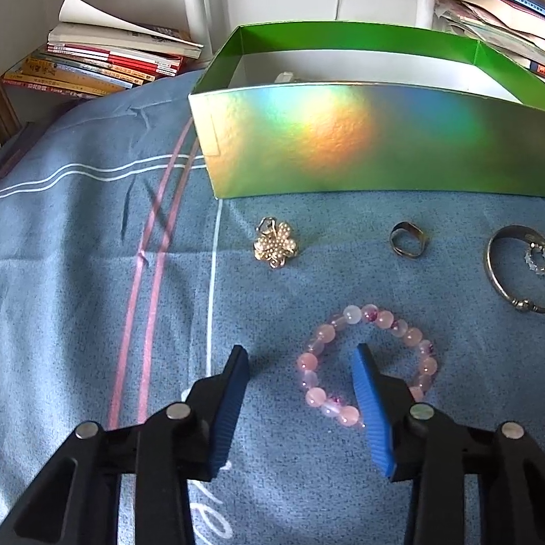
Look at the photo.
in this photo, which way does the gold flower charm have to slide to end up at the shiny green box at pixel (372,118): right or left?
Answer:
Right
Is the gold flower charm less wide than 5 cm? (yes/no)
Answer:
Yes
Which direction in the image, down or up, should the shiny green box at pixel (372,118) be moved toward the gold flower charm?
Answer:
Down
